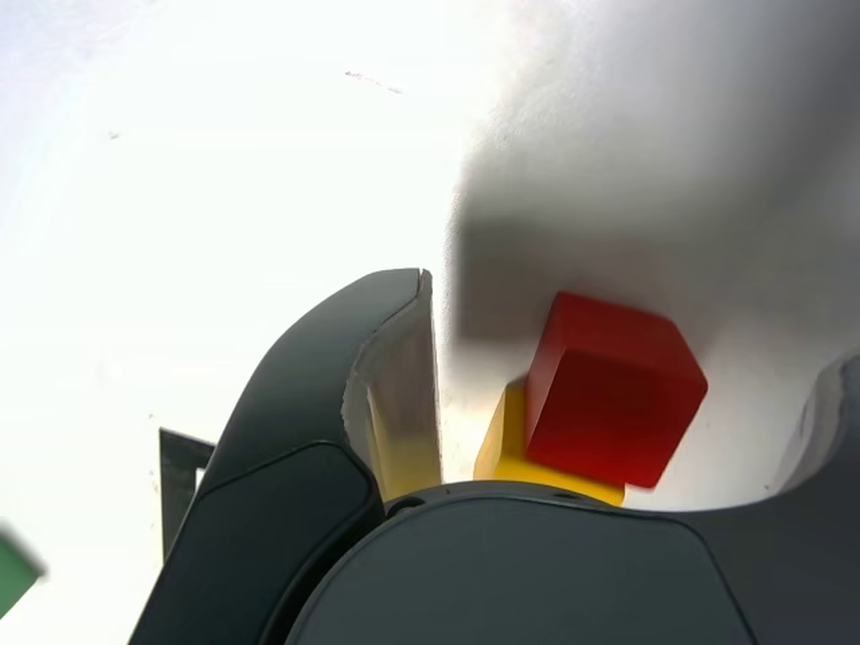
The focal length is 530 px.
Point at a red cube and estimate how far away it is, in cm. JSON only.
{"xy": [613, 386], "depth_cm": 14.3}
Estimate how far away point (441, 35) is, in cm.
14.8
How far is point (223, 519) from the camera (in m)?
0.066
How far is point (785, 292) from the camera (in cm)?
16.3
